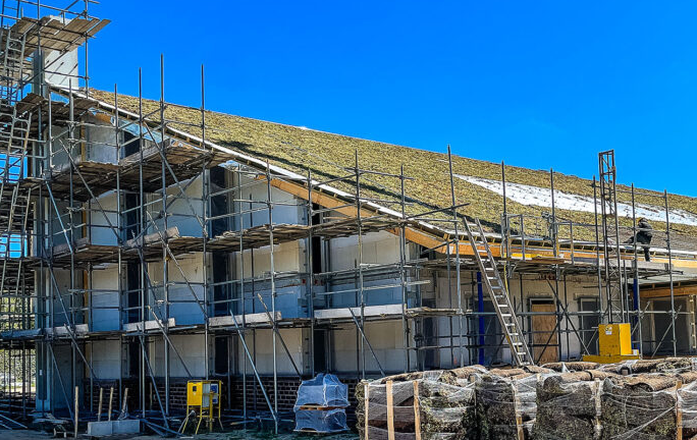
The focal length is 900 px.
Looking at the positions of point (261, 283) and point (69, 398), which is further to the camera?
point (69, 398)

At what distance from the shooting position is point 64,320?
26.1m

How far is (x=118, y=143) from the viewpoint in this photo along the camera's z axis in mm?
23194

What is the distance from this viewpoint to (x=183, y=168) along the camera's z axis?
70.4ft

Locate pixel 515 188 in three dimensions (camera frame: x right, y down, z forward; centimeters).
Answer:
(476, -89, 2559)

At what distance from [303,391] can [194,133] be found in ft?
25.3

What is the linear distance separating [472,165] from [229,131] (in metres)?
8.68

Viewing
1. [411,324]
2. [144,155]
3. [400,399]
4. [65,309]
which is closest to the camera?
[400,399]

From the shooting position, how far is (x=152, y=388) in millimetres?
23532

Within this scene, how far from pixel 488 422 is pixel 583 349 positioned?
804 centimetres

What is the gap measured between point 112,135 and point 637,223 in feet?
46.4

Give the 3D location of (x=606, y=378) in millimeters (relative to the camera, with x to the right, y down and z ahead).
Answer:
(3287, 2019, 11300)

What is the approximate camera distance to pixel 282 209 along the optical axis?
19920mm

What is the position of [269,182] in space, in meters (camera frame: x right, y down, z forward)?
(-1.63, -0.77, 18.99)

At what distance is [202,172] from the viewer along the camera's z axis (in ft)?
70.2

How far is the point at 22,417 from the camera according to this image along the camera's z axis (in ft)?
78.9

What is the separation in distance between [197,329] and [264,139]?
18.8 feet

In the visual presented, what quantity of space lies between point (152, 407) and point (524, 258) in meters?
11.1

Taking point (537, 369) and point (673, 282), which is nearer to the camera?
point (537, 369)

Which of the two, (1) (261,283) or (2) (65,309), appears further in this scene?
(2) (65,309)

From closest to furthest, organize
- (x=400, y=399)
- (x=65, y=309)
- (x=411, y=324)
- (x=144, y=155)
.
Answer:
(x=400, y=399) < (x=411, y=324) < (x=144, y=155) < (x=65, y=309)

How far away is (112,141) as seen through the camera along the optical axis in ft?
80.9

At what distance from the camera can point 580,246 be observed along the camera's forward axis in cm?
1947
